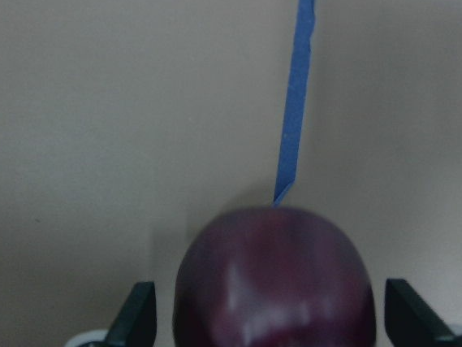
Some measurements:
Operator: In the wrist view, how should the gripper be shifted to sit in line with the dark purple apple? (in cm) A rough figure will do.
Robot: right: 0, then up: 1
